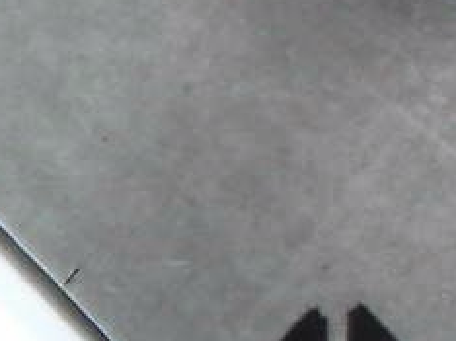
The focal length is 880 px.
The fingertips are 19.3 centimeters off the work surface.
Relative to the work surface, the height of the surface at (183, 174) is 0.0 centimeters.
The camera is 31.2 centimeters above the work surface.
